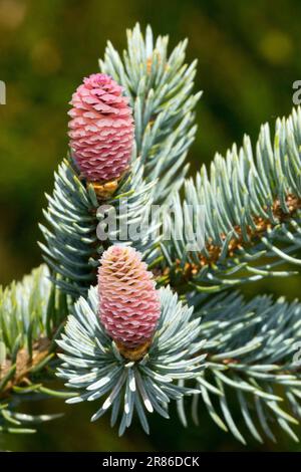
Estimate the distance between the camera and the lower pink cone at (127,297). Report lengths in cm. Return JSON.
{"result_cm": 43.3}
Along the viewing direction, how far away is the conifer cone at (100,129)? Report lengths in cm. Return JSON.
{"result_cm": 44.9}
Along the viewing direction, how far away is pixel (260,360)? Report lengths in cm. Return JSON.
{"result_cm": 50.1}
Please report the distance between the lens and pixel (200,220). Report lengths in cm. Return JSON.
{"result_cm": 47.8}
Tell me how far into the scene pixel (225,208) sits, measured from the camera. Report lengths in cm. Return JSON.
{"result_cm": 47.7}
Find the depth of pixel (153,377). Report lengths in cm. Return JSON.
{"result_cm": 44.2}
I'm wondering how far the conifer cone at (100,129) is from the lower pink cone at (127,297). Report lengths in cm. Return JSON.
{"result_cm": 6.6}
